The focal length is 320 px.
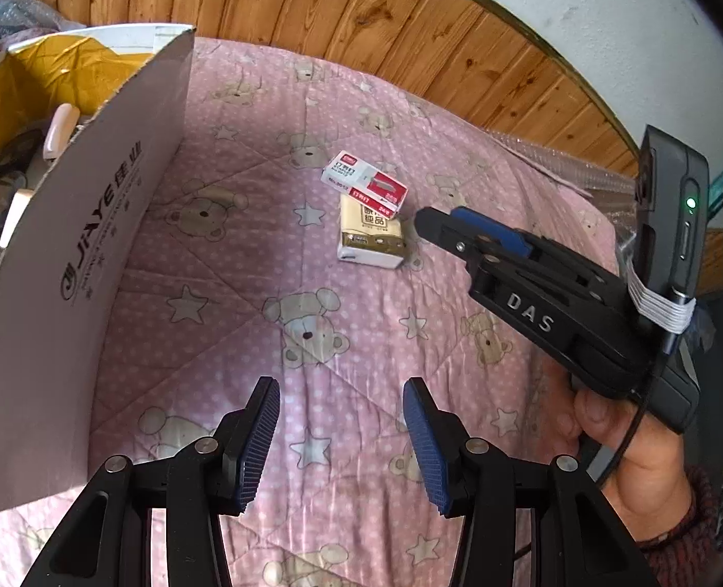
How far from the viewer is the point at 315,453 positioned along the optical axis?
18.6 centimetres

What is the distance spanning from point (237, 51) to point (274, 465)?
0.504 metres

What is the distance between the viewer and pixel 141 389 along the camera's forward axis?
155 mm

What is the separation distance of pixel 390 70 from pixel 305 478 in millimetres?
556

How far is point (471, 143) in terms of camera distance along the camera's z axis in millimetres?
458

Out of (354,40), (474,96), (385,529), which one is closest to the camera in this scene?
(385,529)

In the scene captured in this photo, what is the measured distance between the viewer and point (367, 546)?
16.8 cm

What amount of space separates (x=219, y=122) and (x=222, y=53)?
0.183 m

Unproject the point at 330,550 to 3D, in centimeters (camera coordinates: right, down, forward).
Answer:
(-1.7, 16.9, 15.9)

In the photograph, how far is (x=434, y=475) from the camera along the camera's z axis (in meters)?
0.074

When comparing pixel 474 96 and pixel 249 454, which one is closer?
pixel 249 454

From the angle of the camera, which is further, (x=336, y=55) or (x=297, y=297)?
(x=336, y=55)

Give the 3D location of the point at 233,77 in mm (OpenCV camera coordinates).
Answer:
(-156, -276, 310)

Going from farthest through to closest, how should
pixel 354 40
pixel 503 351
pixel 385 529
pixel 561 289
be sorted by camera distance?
pixel 354 40 → pixel 503 351 → pixel 385 529 → pixel 561 289

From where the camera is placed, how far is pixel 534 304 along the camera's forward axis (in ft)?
0.345

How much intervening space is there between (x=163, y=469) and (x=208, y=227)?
7.73 inches

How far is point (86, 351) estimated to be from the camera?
12.6 cm

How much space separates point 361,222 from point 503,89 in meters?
0.436

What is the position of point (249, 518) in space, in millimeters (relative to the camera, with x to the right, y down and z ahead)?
(-66, 138, 150)

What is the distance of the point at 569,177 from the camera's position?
557 millimetres

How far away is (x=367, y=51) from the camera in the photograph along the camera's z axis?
397 mm

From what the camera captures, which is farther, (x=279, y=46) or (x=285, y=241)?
(x=279, y=46)

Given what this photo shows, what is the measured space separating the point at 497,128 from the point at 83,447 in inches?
28.04
